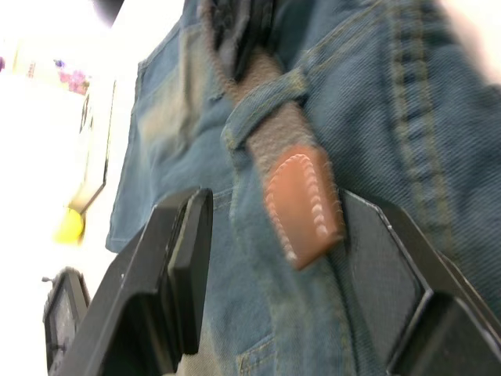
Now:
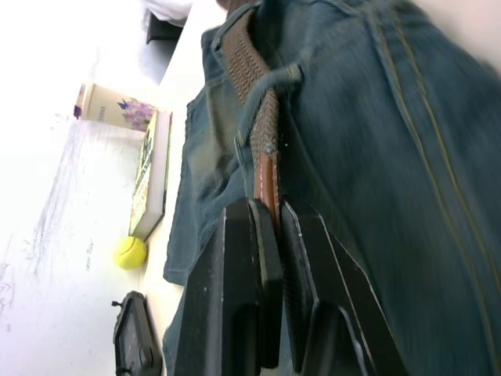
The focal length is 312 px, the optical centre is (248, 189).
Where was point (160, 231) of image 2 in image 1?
[99, 203]
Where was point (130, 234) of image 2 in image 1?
[65, 205]
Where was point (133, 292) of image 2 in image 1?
[67, 268]
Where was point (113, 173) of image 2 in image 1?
[45, 138]
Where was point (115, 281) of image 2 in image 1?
[48, 254]
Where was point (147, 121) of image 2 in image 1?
[87, 84]
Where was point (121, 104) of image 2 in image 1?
[57, 61]
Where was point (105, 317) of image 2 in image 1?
[33, 294]
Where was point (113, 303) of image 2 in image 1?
[43, 279]
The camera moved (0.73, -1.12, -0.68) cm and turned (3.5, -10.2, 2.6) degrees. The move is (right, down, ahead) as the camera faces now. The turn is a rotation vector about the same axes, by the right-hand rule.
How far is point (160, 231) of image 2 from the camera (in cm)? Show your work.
Match in image 1: (99, 203)
Lens distortion: small
With the camera's turn undone = (99, 203) rotated by (-3.5, 10.2, -2.6) degrees = (163, 226)
Parallax in y = 226 - 231 = -5 px, too small to triangulate
Depth by eye: about 52.9 cm
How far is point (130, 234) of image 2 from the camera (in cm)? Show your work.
Match in image 1: (65, 205)
Lens distortion: small
With the camera's turn undone = (65, 205) rotated by (-3.5, 10.2, -2.6) degrees = (134, 229)
Parallax in y = 229 - 234 = -5 px, too small to triangulate
Depth by eye: about 60.7 cm
